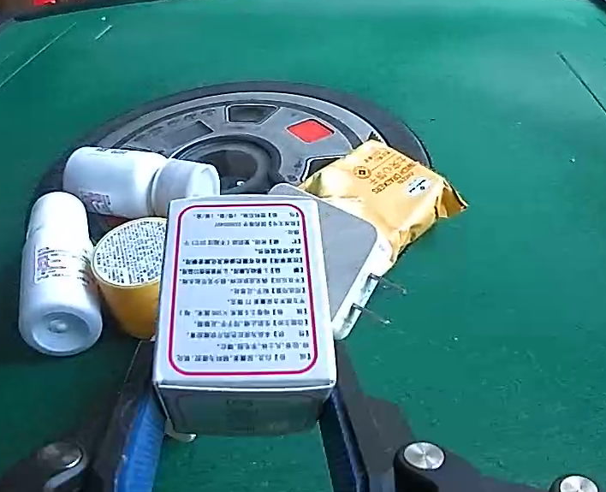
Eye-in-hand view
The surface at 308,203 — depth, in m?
Around 0.118 metres
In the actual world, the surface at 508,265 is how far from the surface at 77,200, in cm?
Around 20.5 centimetres
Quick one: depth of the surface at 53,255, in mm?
Around 199 millimetres
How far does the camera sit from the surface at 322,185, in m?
Around 0.232 metres
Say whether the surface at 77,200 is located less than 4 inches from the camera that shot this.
No
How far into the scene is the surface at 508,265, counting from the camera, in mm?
Around 230 millimetres
